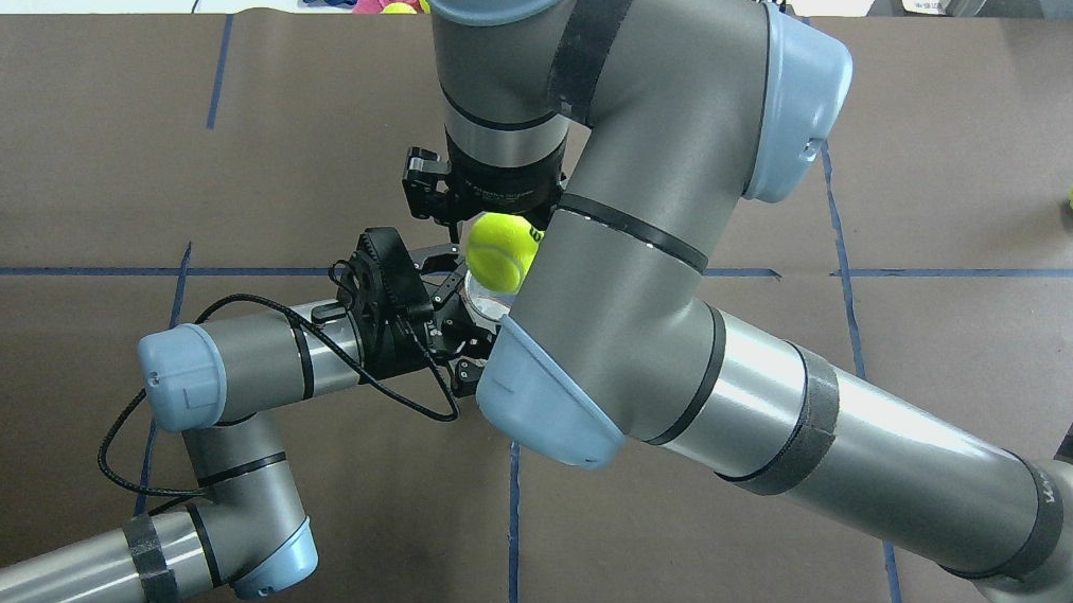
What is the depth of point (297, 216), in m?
0.93
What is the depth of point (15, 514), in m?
0.79
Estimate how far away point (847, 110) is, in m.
0.98
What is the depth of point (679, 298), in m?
0.33
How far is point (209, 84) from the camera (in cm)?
98.7
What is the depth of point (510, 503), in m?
0.80
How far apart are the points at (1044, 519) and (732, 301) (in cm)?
51.6
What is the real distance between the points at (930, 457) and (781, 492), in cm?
7.7
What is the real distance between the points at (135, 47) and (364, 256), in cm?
72.2
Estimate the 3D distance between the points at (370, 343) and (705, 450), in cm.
31.3
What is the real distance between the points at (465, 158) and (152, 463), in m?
0.58
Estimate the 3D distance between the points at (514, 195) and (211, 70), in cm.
74.0
